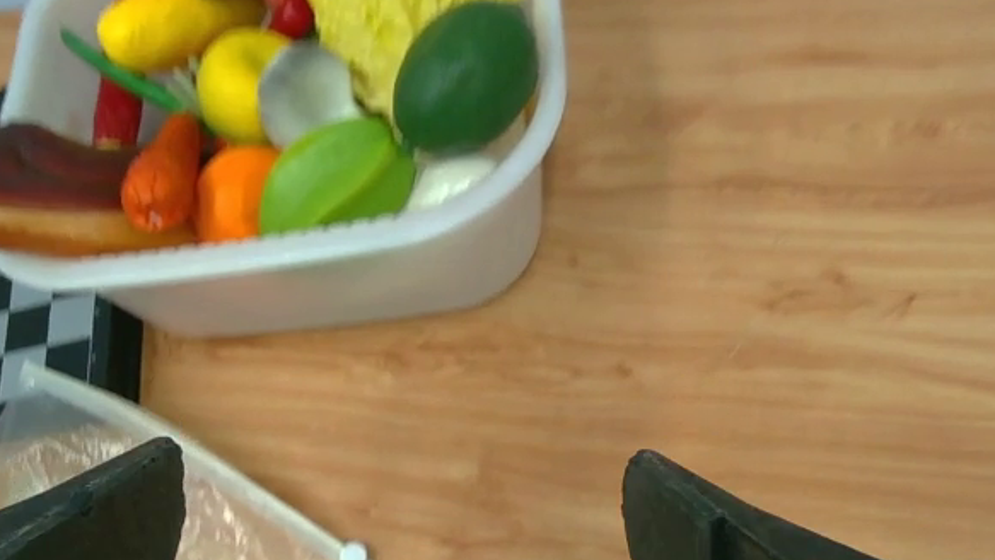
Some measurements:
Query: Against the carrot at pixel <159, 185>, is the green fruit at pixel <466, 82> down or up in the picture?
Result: up
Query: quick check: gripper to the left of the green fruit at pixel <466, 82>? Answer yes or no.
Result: Yes.
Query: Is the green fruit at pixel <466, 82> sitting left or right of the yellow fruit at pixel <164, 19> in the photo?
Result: right
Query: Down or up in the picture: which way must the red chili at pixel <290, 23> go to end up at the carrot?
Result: down
